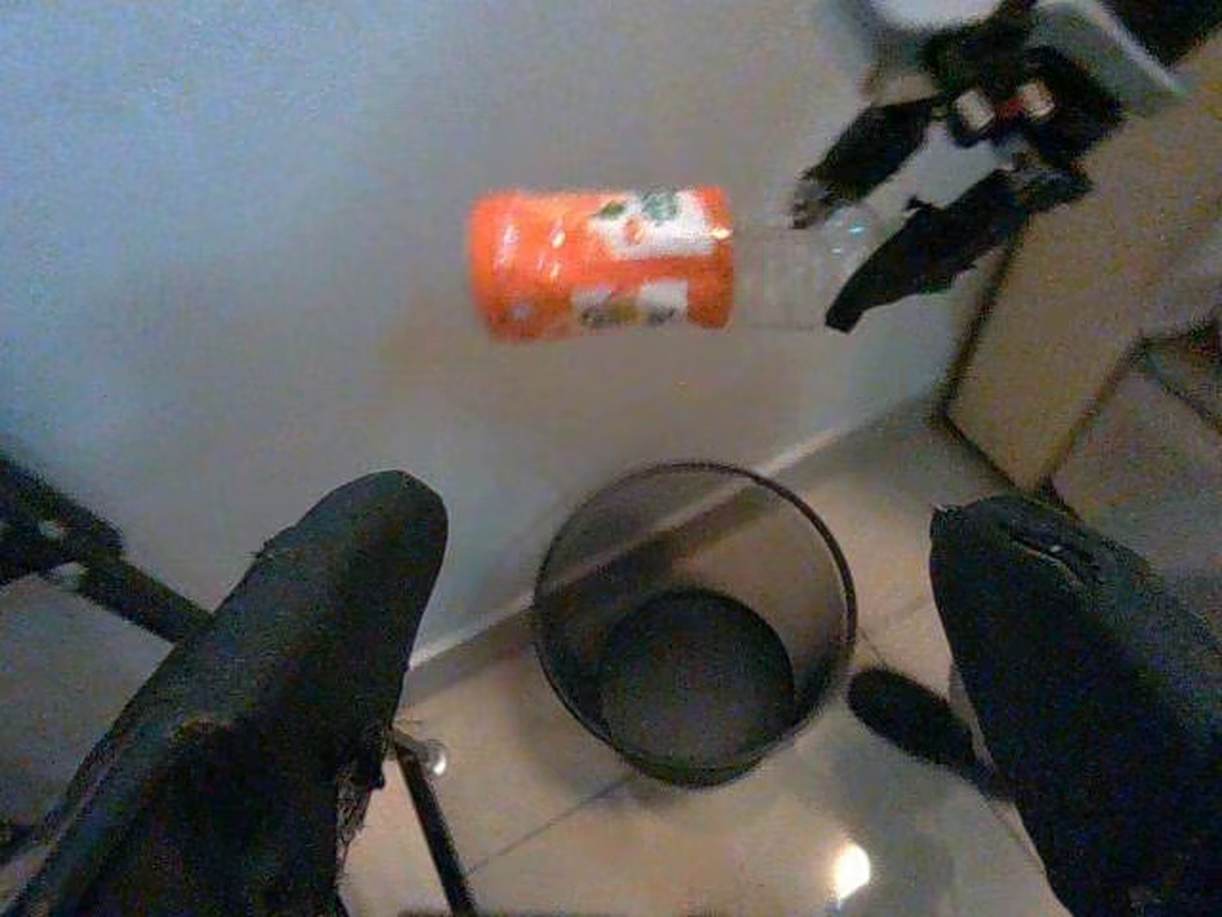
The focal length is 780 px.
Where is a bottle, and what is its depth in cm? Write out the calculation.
Position in the image: (569, 262)
Edges: (472, 266), (862, 258)
Span in pixels = √((862 - 472)² + (266 - 258)²) = 390 px
True span ≈ 16.0 cm
Distance from the camera = focal length · true span / span in pixels = 780 · 16.0 / 390 = 32.0 cm
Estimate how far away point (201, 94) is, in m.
0.33
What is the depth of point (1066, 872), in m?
0.07
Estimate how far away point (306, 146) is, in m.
0.37
